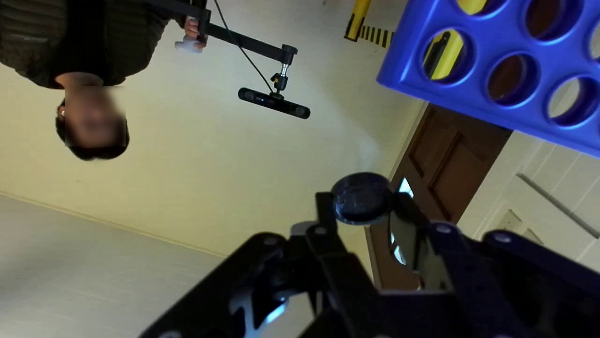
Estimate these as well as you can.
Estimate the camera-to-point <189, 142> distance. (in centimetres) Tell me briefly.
Depth: 200 centimeters.

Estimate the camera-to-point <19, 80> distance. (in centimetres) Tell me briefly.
Depth: 190 centimeters.

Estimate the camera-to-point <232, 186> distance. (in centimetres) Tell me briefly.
Depth: 211 centimeters.

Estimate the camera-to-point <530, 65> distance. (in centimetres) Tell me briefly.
Depth: 17 centimeters.

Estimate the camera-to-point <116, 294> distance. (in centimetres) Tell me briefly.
Depth: 186 centimeters.

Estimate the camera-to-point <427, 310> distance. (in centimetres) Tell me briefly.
Depth: 9 centimeters.

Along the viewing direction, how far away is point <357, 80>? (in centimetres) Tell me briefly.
Estimated at 182 centimeters.

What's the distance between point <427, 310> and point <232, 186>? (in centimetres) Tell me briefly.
About 207 centimeters.

